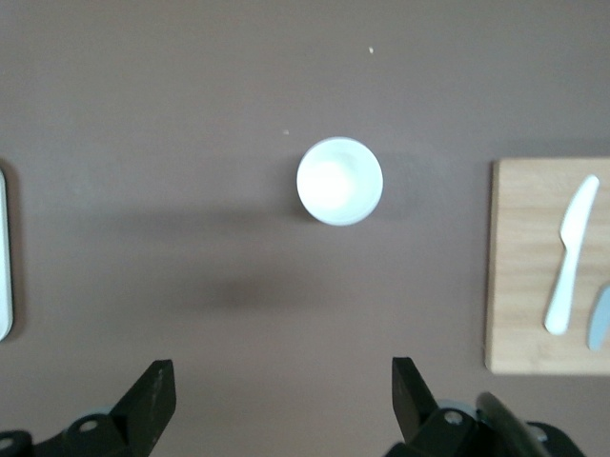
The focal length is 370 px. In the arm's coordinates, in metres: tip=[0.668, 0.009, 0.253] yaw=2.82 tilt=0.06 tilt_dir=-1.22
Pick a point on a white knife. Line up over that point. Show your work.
White knife: pixel (569, 253)
Spot straight below the gripper: (303, 266)
Error right in the picture ≈ 0.289 m
Error up in the picture ≈ 0.013 m
Picture right, in the arm's axes = (cos(yaw), sin(yaw)) = (cos(2.82), sin(2.82)) = (-0.949, 0.316)
Picture up, in the arm's axes = (-sin(yaw), cos(yaw)) = (-0.316, -0.949)
Move = error right * picture right + error up * picture up = 0.289 * (-0.949, 0.316) + 0.013 * (-0.316, -0.949) = (-0.278, 0.079) m
Target = tip + move = (0.668, 0.009) + (-0.278, 0.079) = (0.390, 0.088) m
Length of the move = sqrt((-0.278)^2 + 0.079^2) = 0.289 m
Lined up before the move (within 0.02 m)? 0.289 >= 0.02, so no
